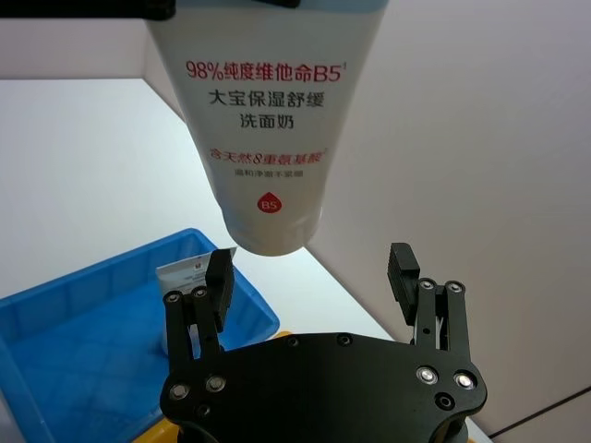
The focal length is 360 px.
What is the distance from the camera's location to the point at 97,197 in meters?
0.564

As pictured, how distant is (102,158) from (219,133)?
1.992 feet

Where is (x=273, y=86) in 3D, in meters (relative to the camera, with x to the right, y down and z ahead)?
(-0.006, -0.037, 0.099)

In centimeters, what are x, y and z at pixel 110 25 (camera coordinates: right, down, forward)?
(-39.4, -41.3, 75.7)

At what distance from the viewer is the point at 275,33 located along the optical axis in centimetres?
8.7

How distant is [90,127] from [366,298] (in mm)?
588

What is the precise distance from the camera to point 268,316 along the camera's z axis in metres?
0.427

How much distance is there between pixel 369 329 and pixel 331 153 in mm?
480

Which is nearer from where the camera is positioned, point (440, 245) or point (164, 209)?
point (440, 245)

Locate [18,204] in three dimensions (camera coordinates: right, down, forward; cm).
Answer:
(-39.6, -2.3, 50.9)

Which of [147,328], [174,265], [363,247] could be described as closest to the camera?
[174,265]

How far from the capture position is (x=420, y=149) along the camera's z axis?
0.455 metres

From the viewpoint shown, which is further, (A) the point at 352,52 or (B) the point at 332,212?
(B) the point at 332,212

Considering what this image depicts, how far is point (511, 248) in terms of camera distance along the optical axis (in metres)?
0.410

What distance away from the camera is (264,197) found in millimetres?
138

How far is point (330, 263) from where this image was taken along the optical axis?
622 millimetres

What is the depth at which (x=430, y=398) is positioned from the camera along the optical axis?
0.333 feet

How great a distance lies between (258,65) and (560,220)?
0.393 metres

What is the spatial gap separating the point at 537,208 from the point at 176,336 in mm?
389

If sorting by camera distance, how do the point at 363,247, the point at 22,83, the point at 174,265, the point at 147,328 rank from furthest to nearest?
1. the point at 22,83
2. the point at 363,247
3. the point at 147,328
4. the point at 174,265

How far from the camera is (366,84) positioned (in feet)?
1.575

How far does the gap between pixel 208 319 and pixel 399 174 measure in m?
0.394

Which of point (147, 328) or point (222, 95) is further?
point (147, 328)
